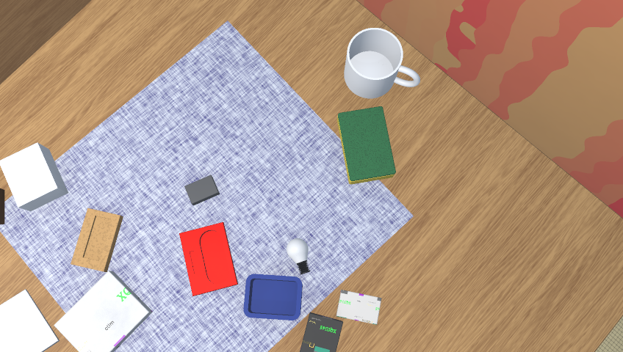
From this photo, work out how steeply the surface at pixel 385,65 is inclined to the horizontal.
0°

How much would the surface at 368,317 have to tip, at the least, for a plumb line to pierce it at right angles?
0°

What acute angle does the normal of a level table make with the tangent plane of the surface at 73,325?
90°

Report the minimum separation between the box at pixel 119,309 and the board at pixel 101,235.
0.006 meters

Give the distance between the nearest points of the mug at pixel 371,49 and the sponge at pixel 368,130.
0.024 meters

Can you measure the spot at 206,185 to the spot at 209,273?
0.132 meters

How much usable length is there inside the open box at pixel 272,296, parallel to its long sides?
0.067 meters

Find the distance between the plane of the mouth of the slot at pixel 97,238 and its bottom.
0.005 meters

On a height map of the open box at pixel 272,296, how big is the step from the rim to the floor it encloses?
0.038 meters

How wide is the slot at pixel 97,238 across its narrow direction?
0.026 meters

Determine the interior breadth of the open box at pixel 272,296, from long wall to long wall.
0.048 meters

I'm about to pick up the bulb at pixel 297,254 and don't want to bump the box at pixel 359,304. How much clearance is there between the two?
0.053 meters

